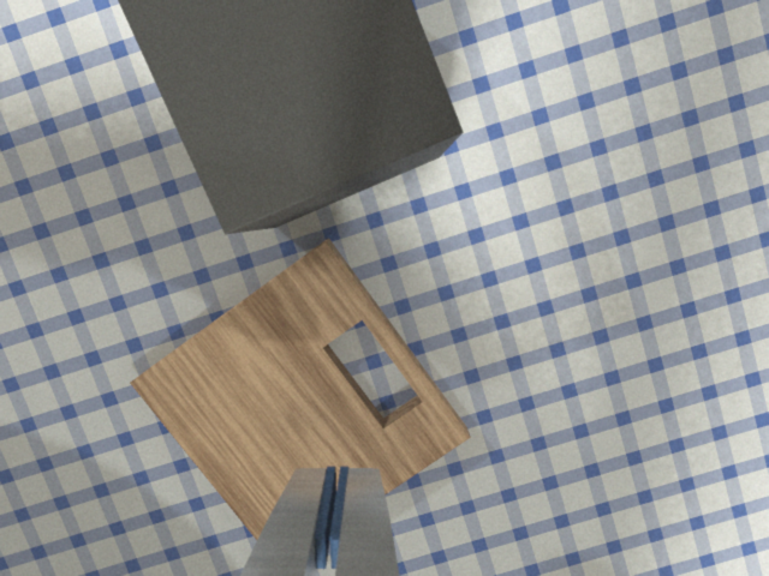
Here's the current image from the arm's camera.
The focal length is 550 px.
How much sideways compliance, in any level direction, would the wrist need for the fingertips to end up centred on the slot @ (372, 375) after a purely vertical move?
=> Around 1 centimeter.
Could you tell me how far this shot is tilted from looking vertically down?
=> Around 8°.
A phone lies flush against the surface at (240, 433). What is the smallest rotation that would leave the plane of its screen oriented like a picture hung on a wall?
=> Around 90°.
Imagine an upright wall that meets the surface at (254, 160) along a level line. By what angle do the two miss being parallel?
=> Around 90°.
